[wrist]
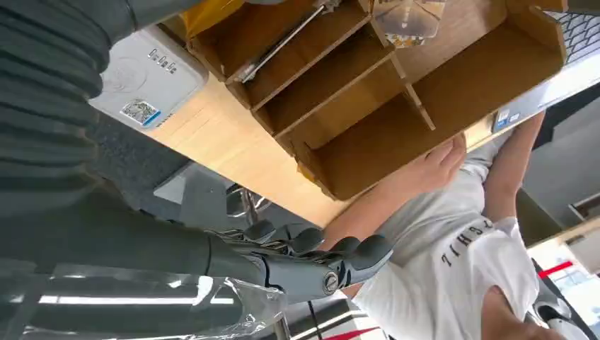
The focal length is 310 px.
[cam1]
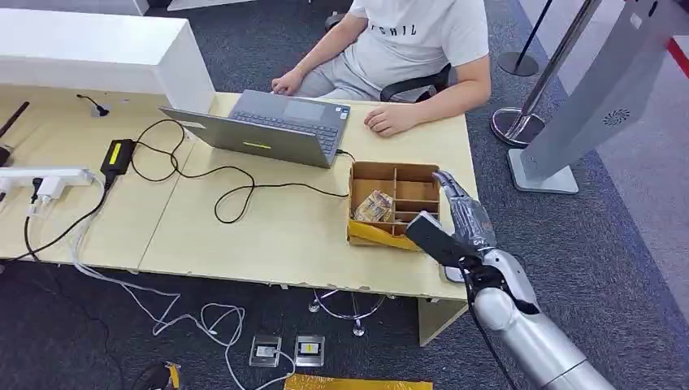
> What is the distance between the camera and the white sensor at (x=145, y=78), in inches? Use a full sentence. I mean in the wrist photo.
The distance between the lens and the white sensor at (x=145, y=78) is 9.3 in.
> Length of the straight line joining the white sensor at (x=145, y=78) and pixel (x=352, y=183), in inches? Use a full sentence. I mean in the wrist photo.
The white sensor at (x=145, y=78) and pixel (x=352, y=183) are 7.3 in apart.
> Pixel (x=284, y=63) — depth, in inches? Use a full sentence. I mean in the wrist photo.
Pixel (x=284, y=63) has a depth from the camera of 8.3 in.
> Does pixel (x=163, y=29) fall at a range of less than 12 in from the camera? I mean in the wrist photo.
Yes.
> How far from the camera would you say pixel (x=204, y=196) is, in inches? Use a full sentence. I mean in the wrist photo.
Pixel (x=204, y=196) is at a depth of 57.6 in.
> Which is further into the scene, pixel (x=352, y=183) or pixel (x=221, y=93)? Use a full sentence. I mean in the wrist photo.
Out of pixel (x=352, y=183) and pixel (x=221, y=93), the one further from the camera is pixel (x=221, y=93).
